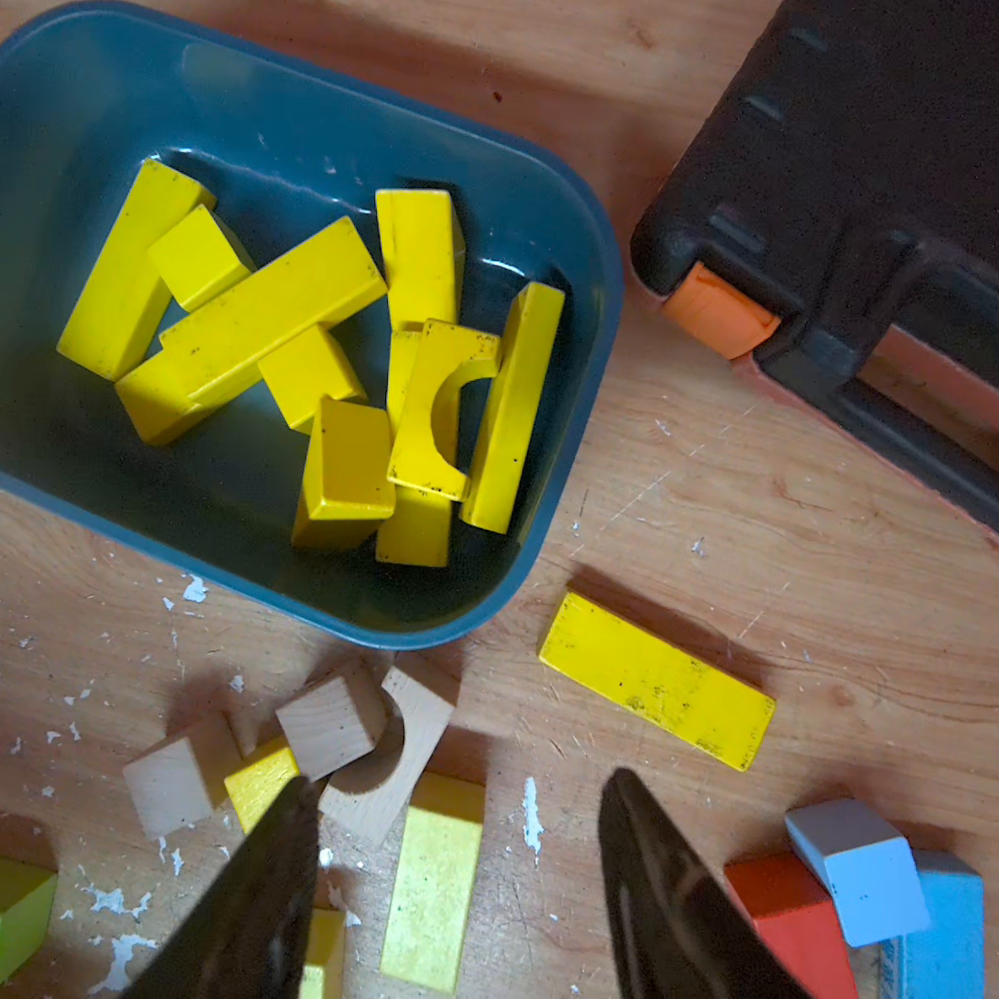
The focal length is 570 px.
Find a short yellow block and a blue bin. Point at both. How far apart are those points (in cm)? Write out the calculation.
Short yellow block: at (619, 659), depth ≈ 22.7 cm
Blue bin: at (107, 87), depth ≈ 23.3 cm
Gap in the image plane ≈ 30.1 cm
Depth gap = 23.3 - 22.7 = 0.6 cm
Straight-line distance = √(gap in the image plane² + depth gap²) = √(30.1² + 0.6²) = 30.1 cm
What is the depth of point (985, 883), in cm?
22.4
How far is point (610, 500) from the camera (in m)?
0.245
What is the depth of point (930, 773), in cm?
22.8
